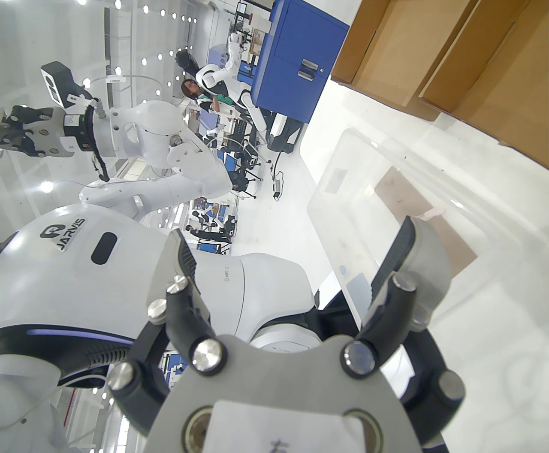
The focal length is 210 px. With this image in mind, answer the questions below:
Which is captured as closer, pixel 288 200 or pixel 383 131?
pixel 383 131

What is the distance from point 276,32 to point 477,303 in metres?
1.462

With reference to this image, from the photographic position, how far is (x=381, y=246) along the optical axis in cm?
37.8

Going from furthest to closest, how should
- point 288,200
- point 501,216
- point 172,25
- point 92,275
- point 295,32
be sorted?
point 172,25
point 288,200
point 295,32
point 92,275
point 501,216

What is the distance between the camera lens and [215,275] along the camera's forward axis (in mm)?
451

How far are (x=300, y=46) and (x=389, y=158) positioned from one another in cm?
118.9

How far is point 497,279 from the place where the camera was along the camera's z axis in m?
0.224

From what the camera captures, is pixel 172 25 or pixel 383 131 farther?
pixel 172 25

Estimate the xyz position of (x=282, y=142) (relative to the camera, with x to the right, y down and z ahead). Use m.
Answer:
(-0.018, -0.923, 2.629)

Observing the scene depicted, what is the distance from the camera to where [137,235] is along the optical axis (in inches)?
15.42

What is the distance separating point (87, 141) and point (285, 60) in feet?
4.100

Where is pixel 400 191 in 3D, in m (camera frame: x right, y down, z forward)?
(0.203, -0.041, 0.362)

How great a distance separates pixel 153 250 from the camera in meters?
0.395

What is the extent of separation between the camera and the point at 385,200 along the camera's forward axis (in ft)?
1.269

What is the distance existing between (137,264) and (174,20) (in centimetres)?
716.3

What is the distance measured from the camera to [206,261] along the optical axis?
18.57 inches

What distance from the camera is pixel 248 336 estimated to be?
1.442ft

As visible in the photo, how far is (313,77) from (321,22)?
285mm

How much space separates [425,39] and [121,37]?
5554mm

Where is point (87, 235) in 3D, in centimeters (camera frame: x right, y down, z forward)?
(-32.8, 3.5, 31.3)

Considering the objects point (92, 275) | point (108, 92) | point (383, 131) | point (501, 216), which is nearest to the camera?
point (501, 216)

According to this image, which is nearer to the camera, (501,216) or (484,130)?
(501,216)

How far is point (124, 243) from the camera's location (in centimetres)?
36.1
